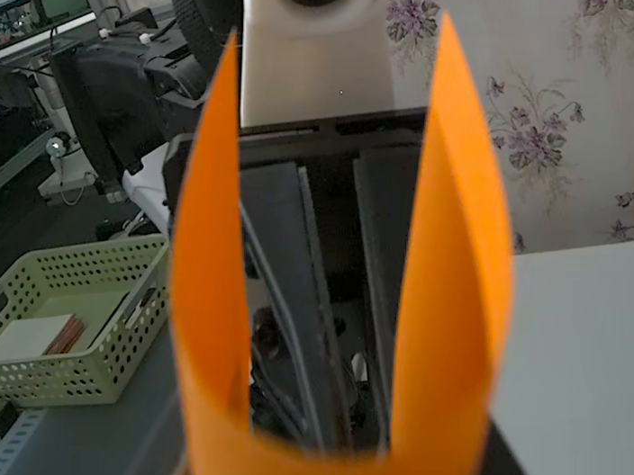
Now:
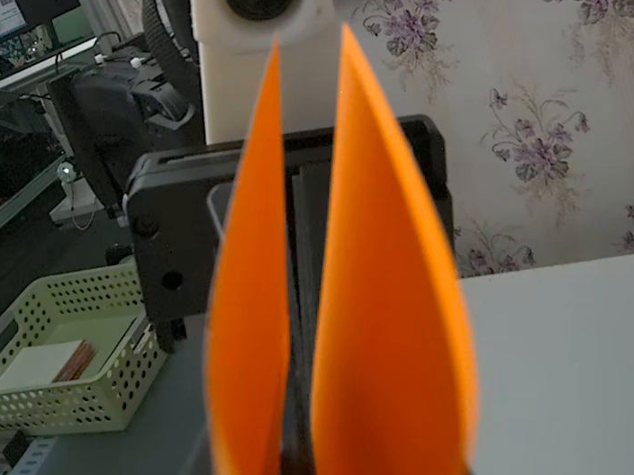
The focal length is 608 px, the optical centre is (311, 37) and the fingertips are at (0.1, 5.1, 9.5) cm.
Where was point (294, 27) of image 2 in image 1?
[350, 13]
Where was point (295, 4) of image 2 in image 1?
out of view
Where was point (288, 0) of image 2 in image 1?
out of view
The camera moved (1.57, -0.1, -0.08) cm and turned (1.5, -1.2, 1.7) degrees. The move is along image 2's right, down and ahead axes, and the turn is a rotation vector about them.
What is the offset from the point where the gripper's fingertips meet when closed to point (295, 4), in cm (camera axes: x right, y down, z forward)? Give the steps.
In image 1: out of view, so can't triangulate
Depth by eye ≈ 17.4 cm
Right of the camera = (x - centre x) * depth / focal length = (295 - 311) * 17.4 / 608 = -0.5 cm
Down from the camera = (y - centre y) * depth / focal length = (4 - 37) * 17.4 / 608 = -0.9 cm
Offset = (right, down, depth) - fingertips = (-0.5, -0.9, 17.4) - (0.1, 5.1, 9.5) = (-0.6, -6.0, 7.9) cm
Is that point where the fingertips would close? no
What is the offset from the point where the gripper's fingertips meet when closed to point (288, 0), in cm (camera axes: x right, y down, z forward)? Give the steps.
In image 1: out of view, so can't triangulate
Depth by eye ≈ 17.5 cm
Right of the camera = (x - centre x) * depth / focal length = (288 - 311) * 17.5 / 608 = -0.7 cm
Down from the camera = (y - centre y) * depth / focal length = (0 - 37) * 17.5 / 608 = -1.1 cm
Offset = (right, down, depth) - fingertips = (-0.7, -1.1, 17.5) - (0.1, 5.1, 9.5) = (-0.8, -6.2, 8.0) cm
Is that point where the fingertips would close? no
